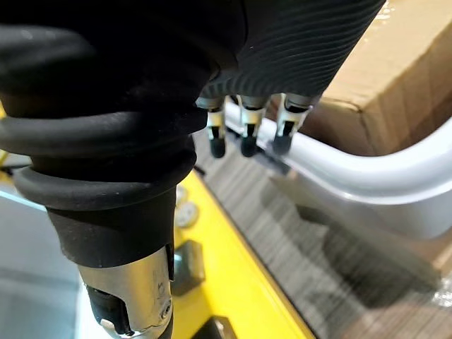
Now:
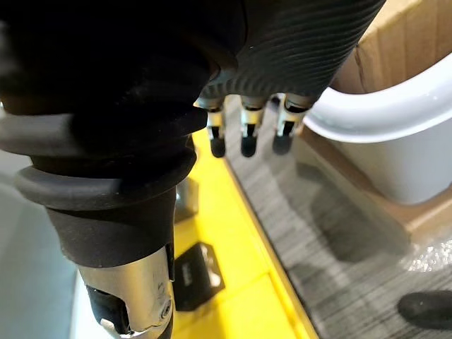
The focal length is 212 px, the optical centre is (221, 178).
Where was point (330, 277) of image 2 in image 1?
[365, 330]
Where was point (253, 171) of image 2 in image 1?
[255, 220]
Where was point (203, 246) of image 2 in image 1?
[218, 322]
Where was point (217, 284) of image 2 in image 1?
out of view
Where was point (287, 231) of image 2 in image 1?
[304, 282]
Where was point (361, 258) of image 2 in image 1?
[393, 302]
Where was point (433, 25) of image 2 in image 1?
[427, 80]
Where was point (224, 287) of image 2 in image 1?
out of view
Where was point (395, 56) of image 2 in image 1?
[397, 113]
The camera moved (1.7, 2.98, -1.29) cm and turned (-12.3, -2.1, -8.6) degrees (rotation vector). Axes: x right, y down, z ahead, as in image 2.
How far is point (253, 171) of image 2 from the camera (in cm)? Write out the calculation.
In image 1: (255, 220)
Lens distortion: small
Corrected for the turn = (255, 220) rotated by (12.3, 2.1, 8.6) degrees = (259, 179)
Shift in y = 179 - 171 = 8 px, too small to triangulate
Depth ~ 82.5 cm
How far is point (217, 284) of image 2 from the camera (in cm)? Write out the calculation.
In image 1: out of view, so can't triangulate
Depth ~ 47.0 cm
